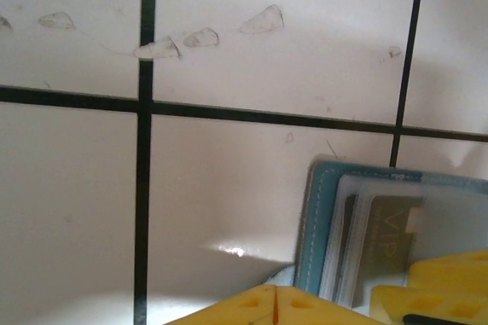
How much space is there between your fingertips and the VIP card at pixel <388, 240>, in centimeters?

6.2 centimetres

